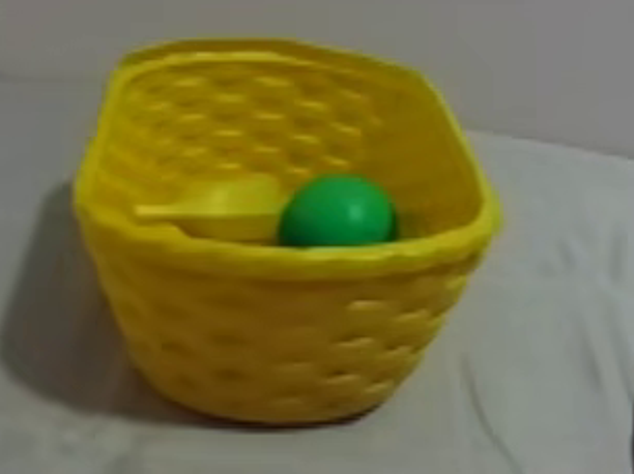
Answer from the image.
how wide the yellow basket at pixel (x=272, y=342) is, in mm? Probably around 167 millimeters.
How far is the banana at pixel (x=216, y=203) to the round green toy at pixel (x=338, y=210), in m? 0.107 meters
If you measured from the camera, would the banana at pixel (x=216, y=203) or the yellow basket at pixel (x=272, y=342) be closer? the yellow basket
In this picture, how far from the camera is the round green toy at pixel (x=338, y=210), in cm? Approximately 43.3 centimeters.
